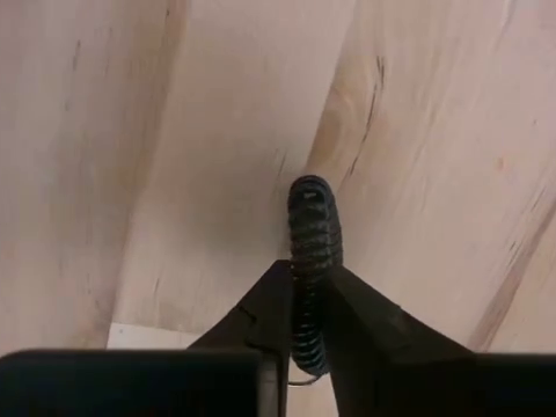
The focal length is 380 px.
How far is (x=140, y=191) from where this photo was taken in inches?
4.17

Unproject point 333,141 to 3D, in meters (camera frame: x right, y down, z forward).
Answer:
(0.016, -0.019, 0.110)

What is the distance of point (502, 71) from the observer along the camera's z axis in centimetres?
11.1

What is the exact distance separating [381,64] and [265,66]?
3.3 cm

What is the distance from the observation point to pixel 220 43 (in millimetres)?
97

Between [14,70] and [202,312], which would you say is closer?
[14,70]

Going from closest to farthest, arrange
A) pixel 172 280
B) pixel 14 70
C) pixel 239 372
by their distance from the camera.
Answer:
pixel 239 372, pixel 14 70, pixel 172 280

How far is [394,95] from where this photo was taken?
10.8cm

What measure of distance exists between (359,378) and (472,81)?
0.297ft

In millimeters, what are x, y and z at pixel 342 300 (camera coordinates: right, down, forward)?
(14, 20, 82)

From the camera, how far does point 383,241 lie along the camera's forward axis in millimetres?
123

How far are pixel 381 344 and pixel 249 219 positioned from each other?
6.1cm

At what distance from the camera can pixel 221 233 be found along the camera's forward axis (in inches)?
4.48

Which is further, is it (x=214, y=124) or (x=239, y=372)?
(x=214, y=124)

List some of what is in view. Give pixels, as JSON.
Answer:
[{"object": "black coil ring", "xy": [313, 248]}]

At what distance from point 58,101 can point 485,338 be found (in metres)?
0.17

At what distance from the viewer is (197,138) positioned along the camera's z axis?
0.10 meters

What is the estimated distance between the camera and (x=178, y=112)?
0.10m
